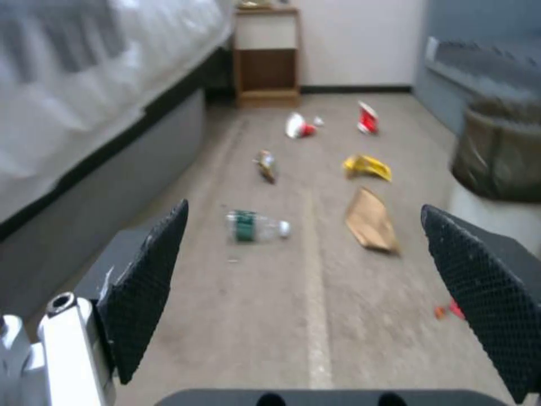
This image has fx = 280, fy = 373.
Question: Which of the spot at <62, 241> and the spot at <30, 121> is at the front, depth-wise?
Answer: The spot at <30, 121>

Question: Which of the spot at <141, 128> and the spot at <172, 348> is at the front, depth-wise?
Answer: The spot at <172, 348>

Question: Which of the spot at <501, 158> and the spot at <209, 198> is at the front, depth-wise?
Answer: The spot at <501, 158>

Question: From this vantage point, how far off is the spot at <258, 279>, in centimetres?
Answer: 62.9 cm

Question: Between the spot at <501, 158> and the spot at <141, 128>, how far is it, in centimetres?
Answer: 90.7 cm

